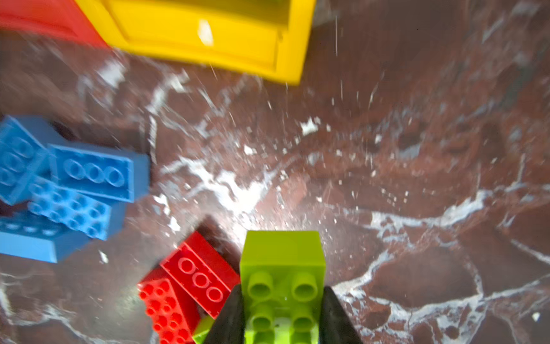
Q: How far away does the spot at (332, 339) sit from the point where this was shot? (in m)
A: It's roughly 0.068 m from the lens.
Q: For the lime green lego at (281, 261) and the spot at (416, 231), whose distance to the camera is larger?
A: The spot at (416, 231) is the farther one.
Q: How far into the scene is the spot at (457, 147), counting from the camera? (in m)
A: The depth is 0.154 m.
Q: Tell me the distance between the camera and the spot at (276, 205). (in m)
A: I'd say 0.181 m.
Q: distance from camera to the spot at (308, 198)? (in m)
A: Its depth is about 0.176 m.
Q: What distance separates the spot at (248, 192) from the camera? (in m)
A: The spot at (248, 192) sits about 0.180 m away.
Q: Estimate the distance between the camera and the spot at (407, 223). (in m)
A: Roughly 0.171 m.
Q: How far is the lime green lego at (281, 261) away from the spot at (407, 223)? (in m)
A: Around 0.138 m, point to point.
